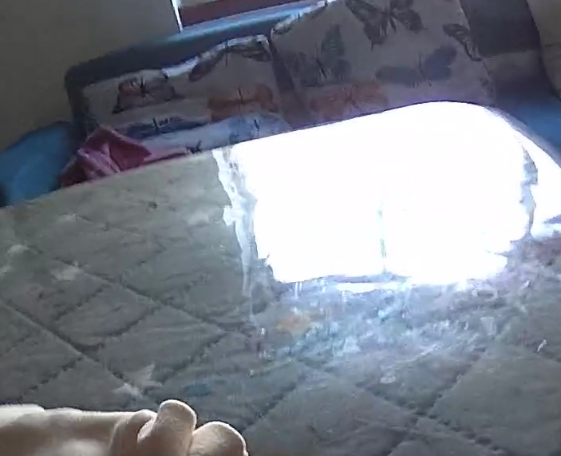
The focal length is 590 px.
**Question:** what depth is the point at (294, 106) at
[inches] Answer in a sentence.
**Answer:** The point at (294, 106) lies at roughly 69.8 inches from the camera.

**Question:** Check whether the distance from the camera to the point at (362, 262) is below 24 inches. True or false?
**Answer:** True.

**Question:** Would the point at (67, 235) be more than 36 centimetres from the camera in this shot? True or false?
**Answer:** True.

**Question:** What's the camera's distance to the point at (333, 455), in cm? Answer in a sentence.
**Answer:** Relative to the camera, the point at (333, 455) sits at a depth of 19.1 centimetres.

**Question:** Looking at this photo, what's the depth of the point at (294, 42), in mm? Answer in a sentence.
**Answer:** The range from the camera to the point at (294, 42) is 1746 millimetres.

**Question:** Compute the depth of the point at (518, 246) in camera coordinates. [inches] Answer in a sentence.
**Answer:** The point at (518, 246) sits 11.6 inches from the camera.

